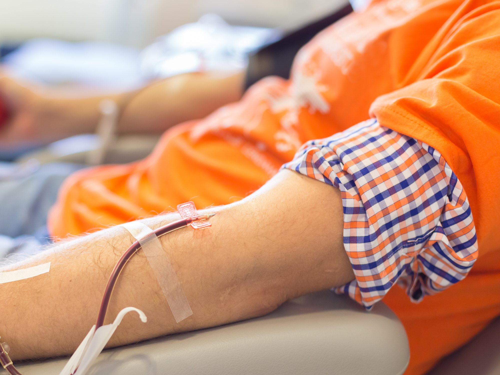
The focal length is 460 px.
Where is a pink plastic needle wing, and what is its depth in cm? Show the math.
Position in the image: (192, 213)
Opposite edges: (180, 204), (206, 227)
Span in pixels = sqrt((206 - 180)^2 + (227 - 204)^2) = 35 px
Real span: about 2.8 cm
Distance from the camera = focal length * real span / span in pixels = 460 * 2.8 / 35 = 36.8 cm
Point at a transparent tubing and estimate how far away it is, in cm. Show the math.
Position in the image: (129, 255)
Opposite edges: (95, 328), (211, 213)
Span in pixels = sqrt((211 - 95)^2 + (328 - 213)^2) = 163 px
Real span: about 12.6 cm
Distance from the camera = focal length * real span / span in pixels = 460 * 12.6 / 163 = 35.6 cm
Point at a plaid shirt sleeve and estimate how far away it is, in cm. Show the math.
Position in the image: (394, 210)
Opposite edges: (340, 134), (447, 287)
Span in pixels = sqrt((447 - 340)^2 + (287 - 134)^2) = 187 px
Real span: about 15.2 cm
Distance from the camera = focal length * real span / span in pixels = 460 * 15.2 / 187 = 37.4 cm
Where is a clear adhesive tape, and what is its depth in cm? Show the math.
Position in the image: (161, 268)
Opposite edges: (136, 221), (187, 316)
Span in pixels = sqrt((187 - 136)^2 + (316 - 221)^2) = 108 px
Real span: about 8.5 cm
Distance from the camera = focal length * real span / span in pixels = 460 * 8.5 / 108 = 36.2 cm
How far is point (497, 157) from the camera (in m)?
0.367
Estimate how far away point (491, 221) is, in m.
0.378
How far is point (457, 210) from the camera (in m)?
0.369
